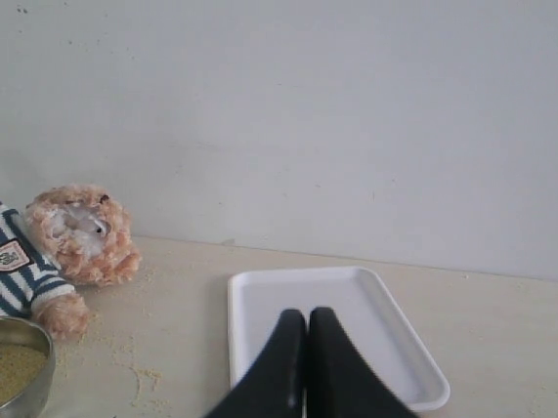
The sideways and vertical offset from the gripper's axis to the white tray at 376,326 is 8.0 cm right and 23.9 cm down.
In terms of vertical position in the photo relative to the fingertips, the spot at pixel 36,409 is further down.
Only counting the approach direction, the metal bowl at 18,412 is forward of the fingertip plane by 16.9 cm.
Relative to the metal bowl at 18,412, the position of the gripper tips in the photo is higher.
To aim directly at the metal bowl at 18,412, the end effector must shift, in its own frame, down.
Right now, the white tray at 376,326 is 44.4 cm from the gripper tips.
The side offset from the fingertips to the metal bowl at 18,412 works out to 20.0 cm left.
